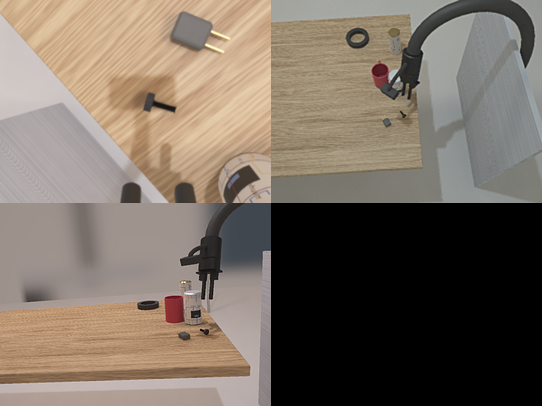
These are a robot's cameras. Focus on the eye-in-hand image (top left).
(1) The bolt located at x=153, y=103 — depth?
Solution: approx. 0.223 m
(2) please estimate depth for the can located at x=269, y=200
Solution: approx. 0.145 m
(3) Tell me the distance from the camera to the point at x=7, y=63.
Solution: approx. 1.035 m
